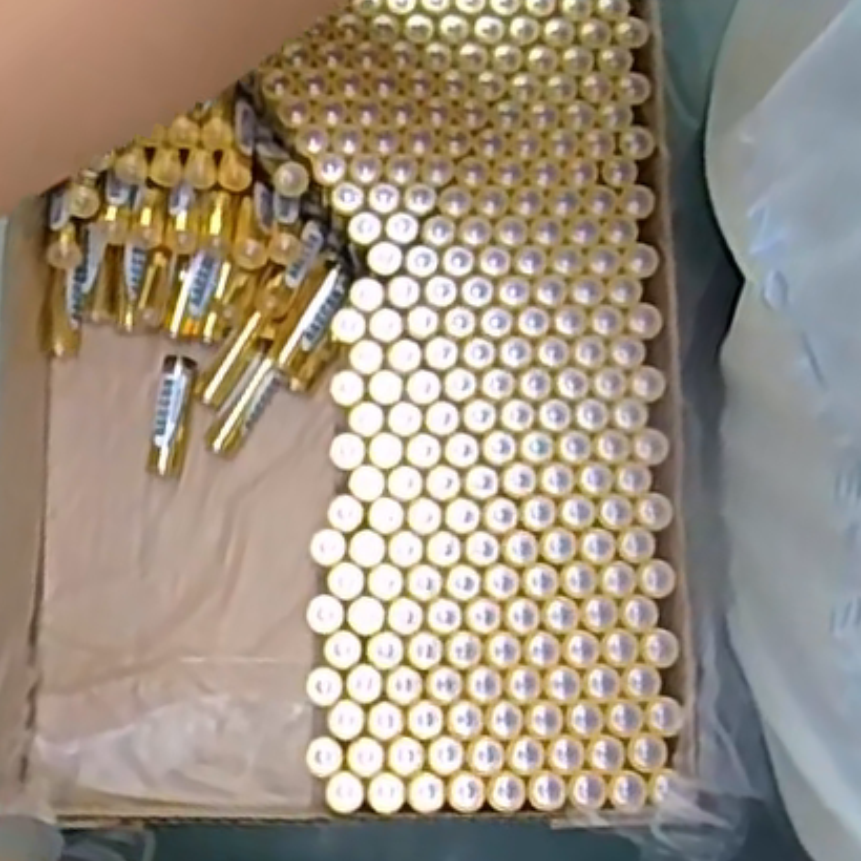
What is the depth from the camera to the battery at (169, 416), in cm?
49.9
